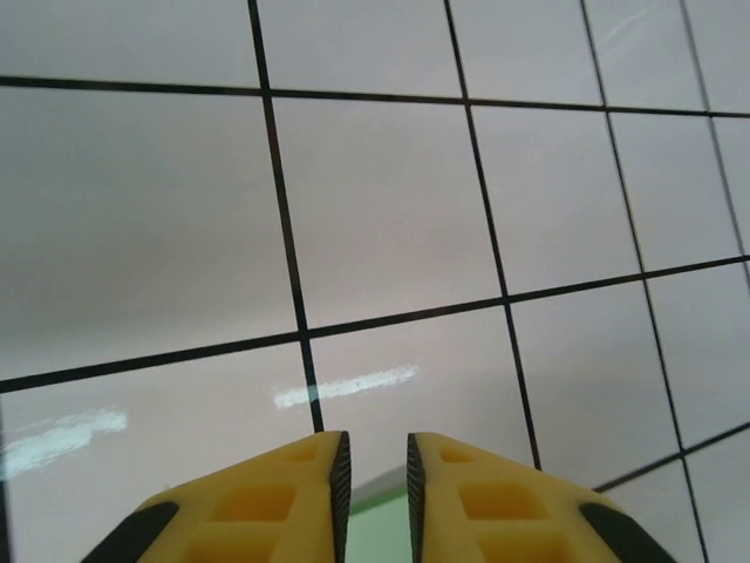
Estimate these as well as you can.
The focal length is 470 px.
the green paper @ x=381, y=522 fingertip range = 0.106 meters
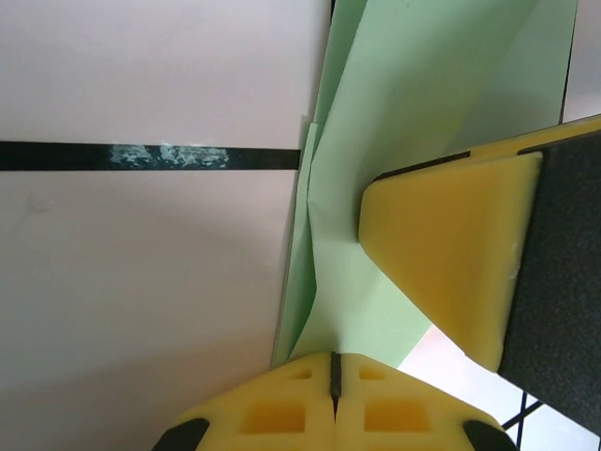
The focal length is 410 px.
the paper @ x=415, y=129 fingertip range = 0.061 meters
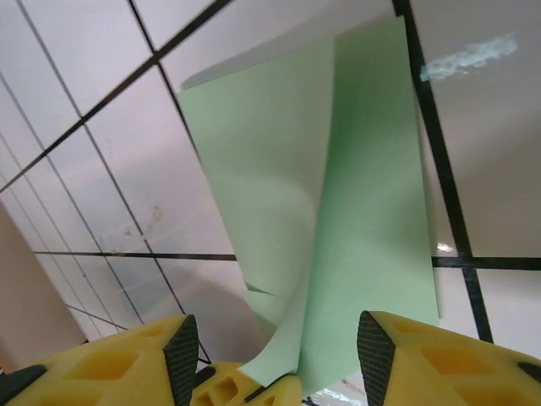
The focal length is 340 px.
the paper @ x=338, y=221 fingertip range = 0.047 meters
